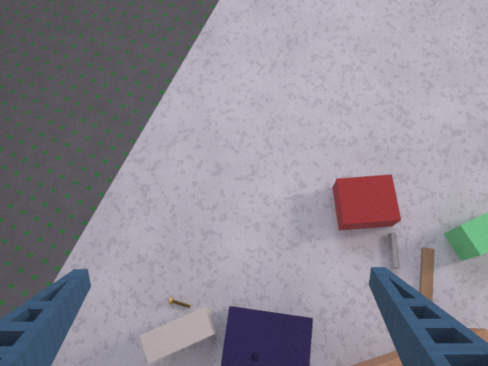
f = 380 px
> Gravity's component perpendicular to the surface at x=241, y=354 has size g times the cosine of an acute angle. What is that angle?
0°
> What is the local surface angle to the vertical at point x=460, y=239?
0°
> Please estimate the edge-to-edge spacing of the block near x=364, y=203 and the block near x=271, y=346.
0.09 metres
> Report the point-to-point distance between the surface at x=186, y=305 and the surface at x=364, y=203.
0.21 metres
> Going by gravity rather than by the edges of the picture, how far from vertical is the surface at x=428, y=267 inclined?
90°
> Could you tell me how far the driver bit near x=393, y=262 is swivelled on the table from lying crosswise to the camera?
88°
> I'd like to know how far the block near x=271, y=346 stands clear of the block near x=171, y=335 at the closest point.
0.01 metres
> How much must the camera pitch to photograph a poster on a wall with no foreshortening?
70°
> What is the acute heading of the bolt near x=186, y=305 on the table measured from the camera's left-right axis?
16°
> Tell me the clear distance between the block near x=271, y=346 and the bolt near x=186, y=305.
0.04 metres
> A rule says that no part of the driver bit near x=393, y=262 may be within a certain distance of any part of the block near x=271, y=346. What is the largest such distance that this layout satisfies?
0.10 metres
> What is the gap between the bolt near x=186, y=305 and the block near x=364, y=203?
0.17 metres
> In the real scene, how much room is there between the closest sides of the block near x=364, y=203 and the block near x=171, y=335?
0.16 metres
